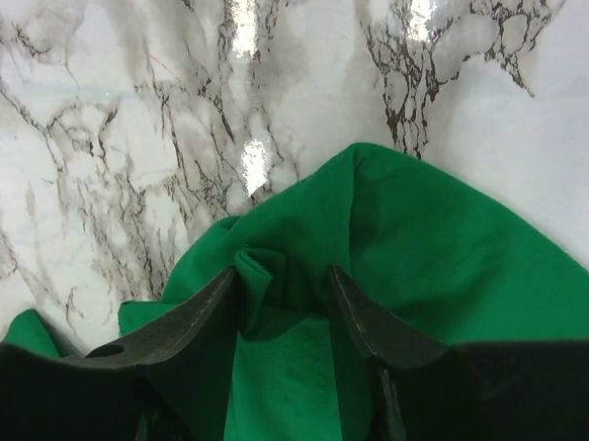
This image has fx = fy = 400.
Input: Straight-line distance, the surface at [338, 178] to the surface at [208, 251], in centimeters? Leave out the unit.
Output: 5.8
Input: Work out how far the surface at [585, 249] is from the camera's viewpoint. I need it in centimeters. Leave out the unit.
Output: 15.6
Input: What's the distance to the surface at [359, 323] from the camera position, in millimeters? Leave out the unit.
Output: 90
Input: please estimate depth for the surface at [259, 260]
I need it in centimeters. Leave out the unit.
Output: 15.0
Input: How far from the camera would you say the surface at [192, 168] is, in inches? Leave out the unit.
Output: 7.3
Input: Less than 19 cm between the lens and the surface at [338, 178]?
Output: Yes
